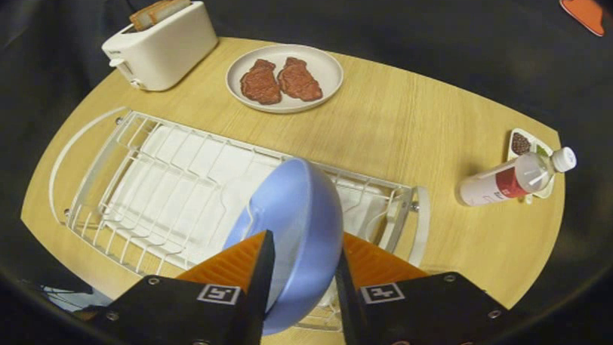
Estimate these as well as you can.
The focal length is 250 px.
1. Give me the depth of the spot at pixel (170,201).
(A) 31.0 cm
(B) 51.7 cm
A
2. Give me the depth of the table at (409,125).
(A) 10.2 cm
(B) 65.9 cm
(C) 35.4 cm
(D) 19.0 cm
C
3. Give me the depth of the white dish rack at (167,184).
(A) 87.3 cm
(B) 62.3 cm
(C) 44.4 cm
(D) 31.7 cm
D
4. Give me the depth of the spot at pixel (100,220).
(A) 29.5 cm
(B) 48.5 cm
A
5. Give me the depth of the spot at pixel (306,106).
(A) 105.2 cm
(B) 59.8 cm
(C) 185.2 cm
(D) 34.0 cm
D
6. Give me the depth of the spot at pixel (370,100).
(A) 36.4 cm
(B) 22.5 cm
A
